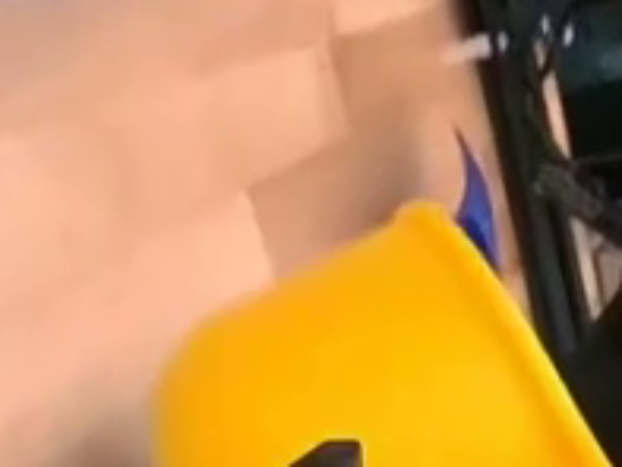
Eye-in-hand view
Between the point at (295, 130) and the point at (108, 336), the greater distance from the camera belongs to the point at (295, 130).
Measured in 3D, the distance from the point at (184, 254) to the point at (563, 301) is 42.4 cm.
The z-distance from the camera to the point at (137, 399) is 35.7 cm.
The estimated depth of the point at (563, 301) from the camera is 74.3 cm.
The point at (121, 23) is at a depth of 38.0 cm.
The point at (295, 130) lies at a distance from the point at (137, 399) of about 16.5 cm.
